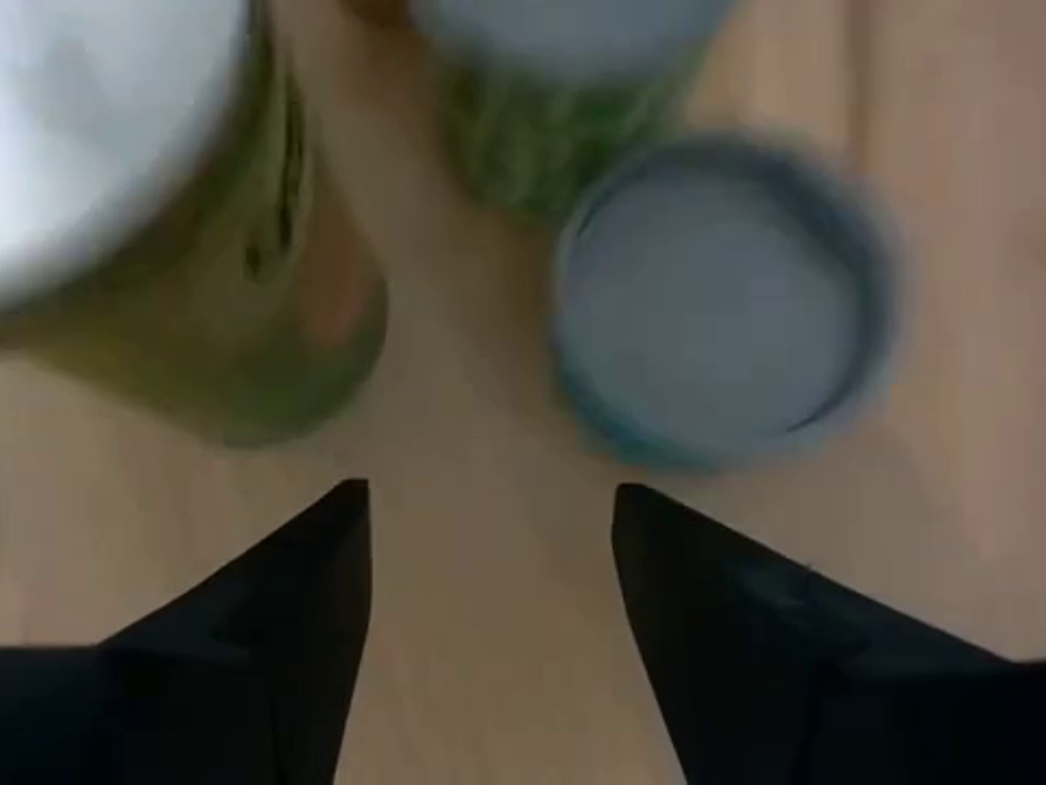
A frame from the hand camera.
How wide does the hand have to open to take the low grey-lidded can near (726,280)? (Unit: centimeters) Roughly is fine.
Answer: roughly 6 cm
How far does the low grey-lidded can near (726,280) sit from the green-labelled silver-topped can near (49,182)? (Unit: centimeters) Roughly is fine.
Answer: roughly 11 cm
